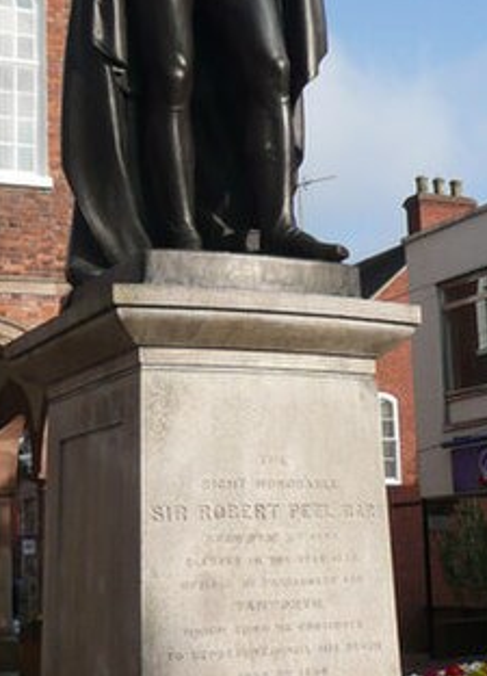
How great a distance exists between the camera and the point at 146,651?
4.59 m

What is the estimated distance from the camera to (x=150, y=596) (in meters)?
4.62

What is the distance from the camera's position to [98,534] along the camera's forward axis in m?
5.06

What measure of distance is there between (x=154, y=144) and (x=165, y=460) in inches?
53.8

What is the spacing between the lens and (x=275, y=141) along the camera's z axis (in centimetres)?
552

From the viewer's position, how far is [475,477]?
2406 centimetres

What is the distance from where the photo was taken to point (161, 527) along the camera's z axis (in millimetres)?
4692

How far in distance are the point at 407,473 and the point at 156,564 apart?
30.5 m

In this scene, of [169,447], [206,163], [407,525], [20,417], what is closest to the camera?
[169,447]

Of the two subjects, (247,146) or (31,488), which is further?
(31,488)

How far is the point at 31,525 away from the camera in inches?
1242

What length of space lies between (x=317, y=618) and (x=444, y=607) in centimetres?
2519

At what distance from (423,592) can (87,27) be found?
2679 centimetres

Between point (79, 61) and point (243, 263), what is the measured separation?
123 centimetres

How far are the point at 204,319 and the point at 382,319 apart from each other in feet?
2.32

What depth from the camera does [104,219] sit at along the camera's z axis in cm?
553

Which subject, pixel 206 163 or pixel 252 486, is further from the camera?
pixel 206 163

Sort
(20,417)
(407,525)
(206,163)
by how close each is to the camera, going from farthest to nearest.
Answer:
(407,525) → (20,417) → (206,163)

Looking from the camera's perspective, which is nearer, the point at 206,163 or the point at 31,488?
the point at 206,163

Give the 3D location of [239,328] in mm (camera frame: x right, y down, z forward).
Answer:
(-15, -34, 4846)

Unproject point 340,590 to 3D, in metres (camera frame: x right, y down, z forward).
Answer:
(0.34, 0.87, 4.92)

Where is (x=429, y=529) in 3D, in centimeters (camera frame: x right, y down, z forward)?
(375, 385, 2874)

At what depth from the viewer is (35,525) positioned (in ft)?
99.2
